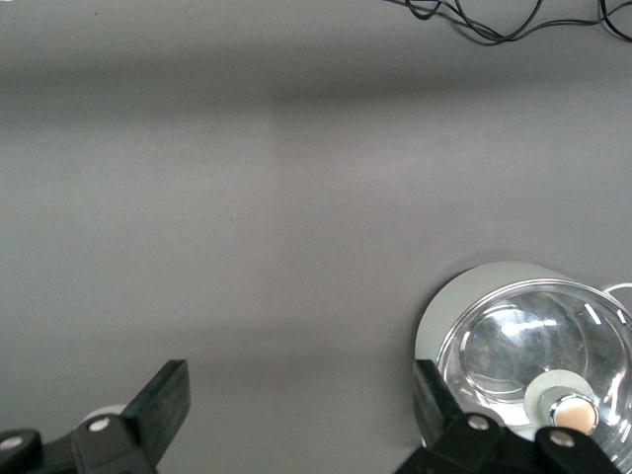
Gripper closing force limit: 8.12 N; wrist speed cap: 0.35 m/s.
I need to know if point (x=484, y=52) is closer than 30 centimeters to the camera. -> no
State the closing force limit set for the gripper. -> The gripper's closing force limit is 8.12 N.
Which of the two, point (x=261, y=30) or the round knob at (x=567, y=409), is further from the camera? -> point (x=261, y=30)
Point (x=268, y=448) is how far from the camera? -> 59.0 centimeters
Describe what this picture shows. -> A gripper's two black fingers reach over a plain grey surface, with a pale round pot under a clear lid at the lower right and dark cables at the top right.
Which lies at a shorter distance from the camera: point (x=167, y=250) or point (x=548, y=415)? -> point (x=548, y=415)
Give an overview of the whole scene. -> Most of the view is a bare grey surface with soft shadows across it. A light-coloured round pot with a transparent, shiny lid sits at the lower right, partly behind one of the two black gripper fingers. Some tangled dark cables lie at the top right.
